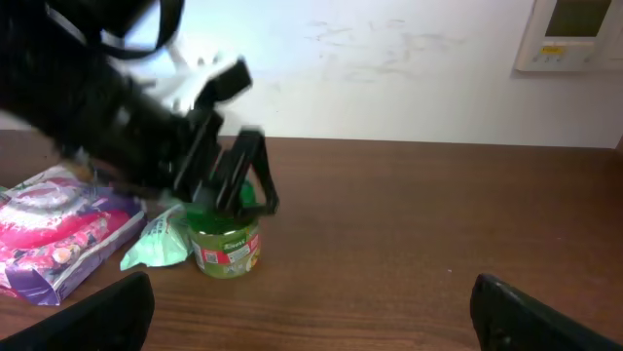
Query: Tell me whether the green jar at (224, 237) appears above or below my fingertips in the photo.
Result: In the photo, the green jar at (224, 237) is above the fingertips.
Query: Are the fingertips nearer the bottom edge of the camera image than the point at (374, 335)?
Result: Nope.
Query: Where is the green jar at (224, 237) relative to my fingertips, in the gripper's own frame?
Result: Go 3.1 inches to the left, 3.9 inches down and 6.5 inches forward.
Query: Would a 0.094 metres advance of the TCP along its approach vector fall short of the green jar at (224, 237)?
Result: yep
